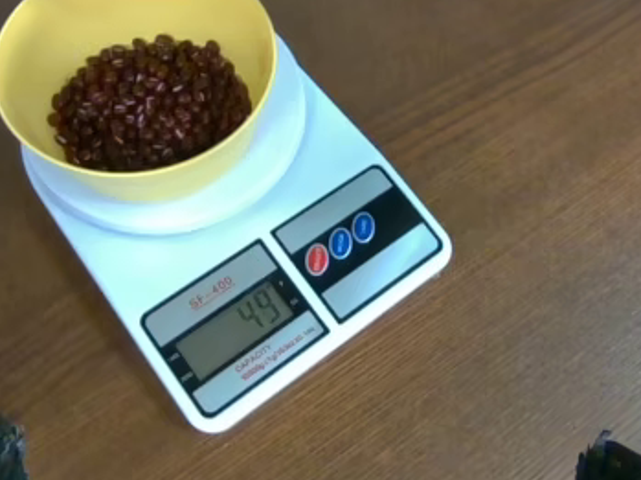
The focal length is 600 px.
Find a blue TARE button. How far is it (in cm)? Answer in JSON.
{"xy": [364, 221], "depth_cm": 29.8}
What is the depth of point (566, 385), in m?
0.29
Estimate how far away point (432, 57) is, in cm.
36.8
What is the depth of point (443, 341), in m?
0.30
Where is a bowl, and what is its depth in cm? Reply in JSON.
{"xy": [81, 15], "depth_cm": 28.2}
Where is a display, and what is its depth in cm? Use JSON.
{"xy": [258, 313], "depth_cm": 27.7}
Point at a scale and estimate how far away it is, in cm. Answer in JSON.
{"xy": [248, 271], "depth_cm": 28.3}
